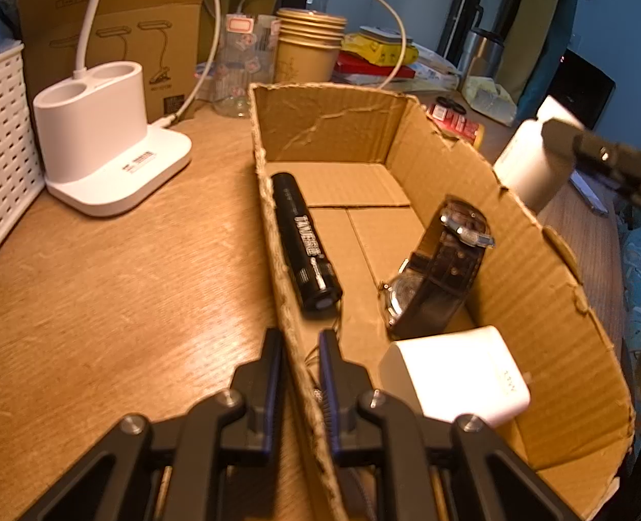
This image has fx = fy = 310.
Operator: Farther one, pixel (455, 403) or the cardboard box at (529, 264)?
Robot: the cardboard box at (529, 264)
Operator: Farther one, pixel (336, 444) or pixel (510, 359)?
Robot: pixel (510, 359)
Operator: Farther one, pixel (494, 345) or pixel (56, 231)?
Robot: pixel (56, 231)
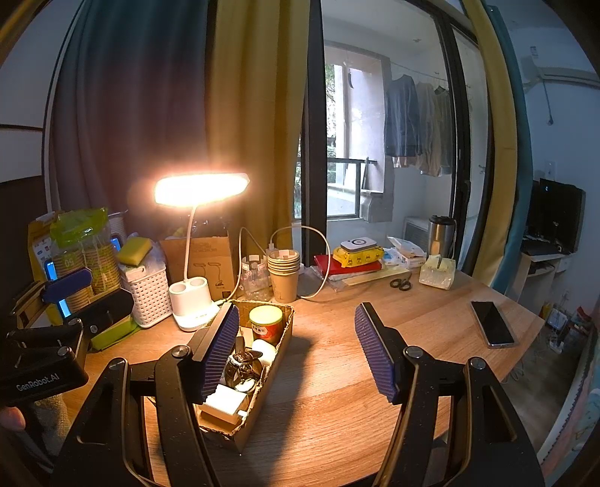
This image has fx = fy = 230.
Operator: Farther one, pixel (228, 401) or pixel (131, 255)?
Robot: pixel (131, 255)
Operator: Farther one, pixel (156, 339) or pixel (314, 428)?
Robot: pixel (156, 339)
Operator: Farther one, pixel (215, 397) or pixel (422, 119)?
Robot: pixel (422, 119)
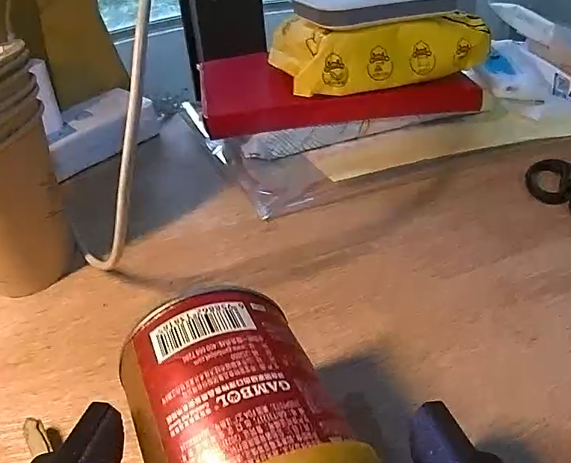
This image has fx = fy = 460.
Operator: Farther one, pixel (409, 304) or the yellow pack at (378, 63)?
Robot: the yellow pack at (378, 63)
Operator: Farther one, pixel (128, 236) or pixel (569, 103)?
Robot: pixel (569, 103)
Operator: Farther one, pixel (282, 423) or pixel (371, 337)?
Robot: pixel (371, 337)
